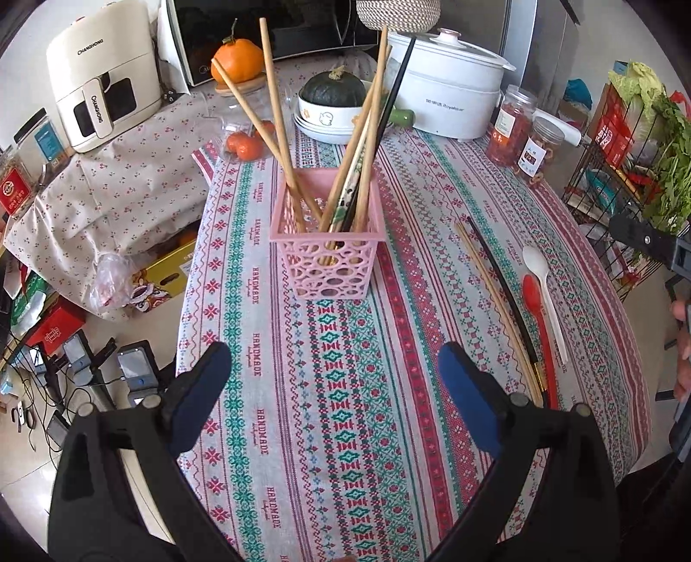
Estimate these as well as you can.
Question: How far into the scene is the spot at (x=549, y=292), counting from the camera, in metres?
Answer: 0.241 metres

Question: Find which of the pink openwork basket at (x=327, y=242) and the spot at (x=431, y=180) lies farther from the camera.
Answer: the spot at (x=431, y=180)

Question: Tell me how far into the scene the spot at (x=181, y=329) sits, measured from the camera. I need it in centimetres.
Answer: 23.6 centimetres

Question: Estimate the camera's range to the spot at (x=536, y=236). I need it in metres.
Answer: 0.290 metres

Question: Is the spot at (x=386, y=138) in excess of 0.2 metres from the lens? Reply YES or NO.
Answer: YES

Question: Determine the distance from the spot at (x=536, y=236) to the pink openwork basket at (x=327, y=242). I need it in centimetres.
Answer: 30.8 centimetres

